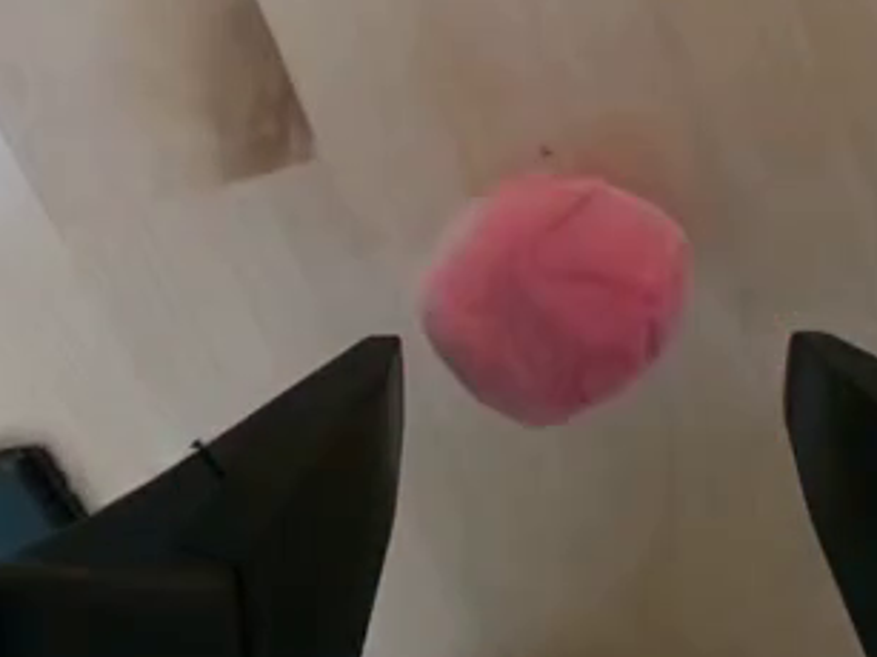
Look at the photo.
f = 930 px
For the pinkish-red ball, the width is 1.1 inches.
